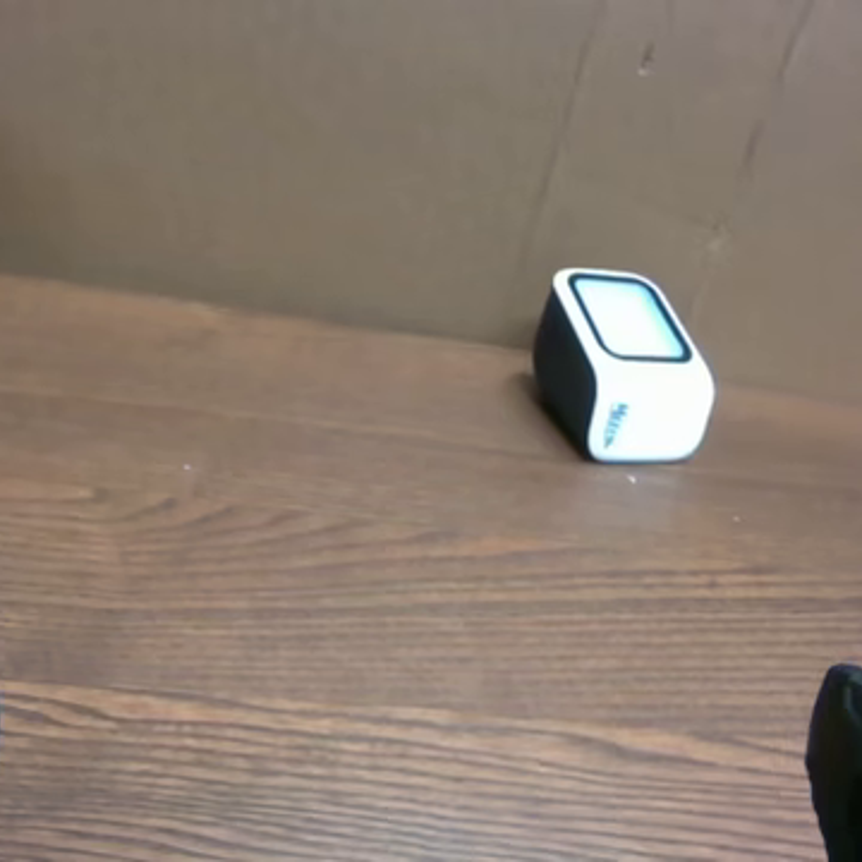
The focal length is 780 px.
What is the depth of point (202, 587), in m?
0.343
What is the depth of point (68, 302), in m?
0.566
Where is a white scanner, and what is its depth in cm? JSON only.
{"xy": [623, 362], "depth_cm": 48.8}
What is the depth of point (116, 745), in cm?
26.9
